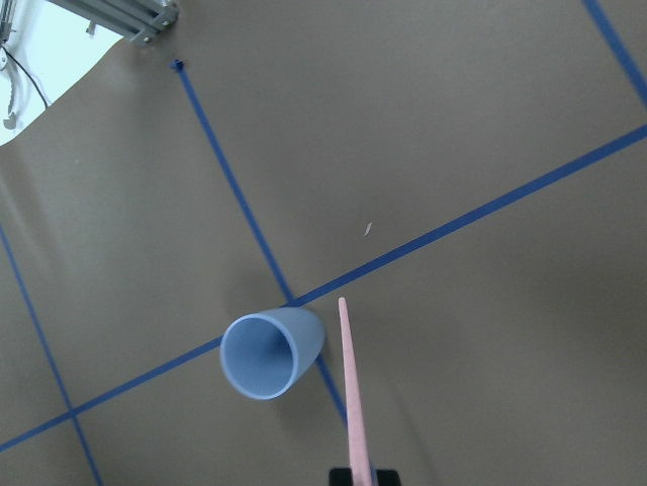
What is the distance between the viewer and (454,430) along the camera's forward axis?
1.552 ft

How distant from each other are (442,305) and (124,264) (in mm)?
417

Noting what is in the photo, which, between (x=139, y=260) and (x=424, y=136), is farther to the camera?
(x=139, y=260)

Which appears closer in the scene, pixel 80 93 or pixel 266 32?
pixel 266 32

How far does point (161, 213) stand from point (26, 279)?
275 millimetres

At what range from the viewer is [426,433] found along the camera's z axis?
484 mm

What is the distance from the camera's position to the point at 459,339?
1.532ft

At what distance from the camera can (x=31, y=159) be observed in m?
0.68

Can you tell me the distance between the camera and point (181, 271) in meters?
0.59

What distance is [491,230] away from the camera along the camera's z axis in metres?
0.45

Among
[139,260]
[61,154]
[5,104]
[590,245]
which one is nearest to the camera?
[590,245]

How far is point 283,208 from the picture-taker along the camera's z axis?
53.2 centimetres

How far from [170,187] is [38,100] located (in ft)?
1.10

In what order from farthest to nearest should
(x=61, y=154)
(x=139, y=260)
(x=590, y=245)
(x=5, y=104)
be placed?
(x=5, y=104) > (x=61, y=154) > (x=139, y=260) > (x=590, y=245)

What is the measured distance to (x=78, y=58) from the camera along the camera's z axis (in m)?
0.70

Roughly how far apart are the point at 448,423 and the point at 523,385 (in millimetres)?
85

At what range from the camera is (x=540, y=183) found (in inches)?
16.99

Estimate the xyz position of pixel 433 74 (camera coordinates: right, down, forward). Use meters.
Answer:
(0.107, -0.165, 0.462)

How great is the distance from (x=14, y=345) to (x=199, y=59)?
525 millimetres

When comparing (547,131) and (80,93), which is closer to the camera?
(547,131)

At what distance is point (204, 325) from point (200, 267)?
72 millimetres

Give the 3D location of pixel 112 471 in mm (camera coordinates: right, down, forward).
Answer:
(-298, 323, 655)

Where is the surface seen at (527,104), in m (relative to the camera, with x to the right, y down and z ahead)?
(0.187, -0.126, 0.432)
